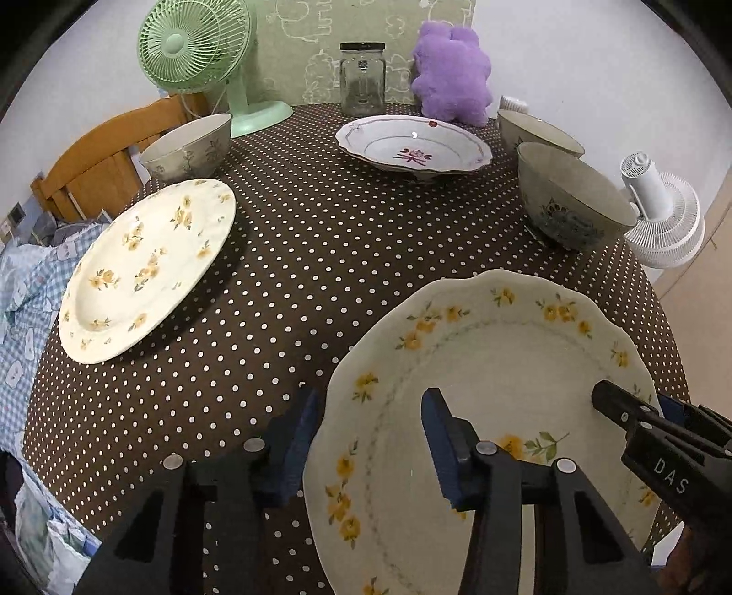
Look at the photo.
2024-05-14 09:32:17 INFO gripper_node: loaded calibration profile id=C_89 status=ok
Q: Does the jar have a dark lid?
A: Yes, it does.
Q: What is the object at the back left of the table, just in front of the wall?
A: It is a light green electric fan.
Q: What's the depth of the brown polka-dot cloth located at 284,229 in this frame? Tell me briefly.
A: 220 millimeters from the camera.
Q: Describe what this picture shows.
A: Plates, bowls, fans, a glass jar and a purple plush toy sit around a dark table with white dots, with black gripper parts in the foreground.
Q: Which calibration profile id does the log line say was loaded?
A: C_89
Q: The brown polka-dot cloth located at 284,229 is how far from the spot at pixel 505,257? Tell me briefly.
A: Approximately 184 millimeters.
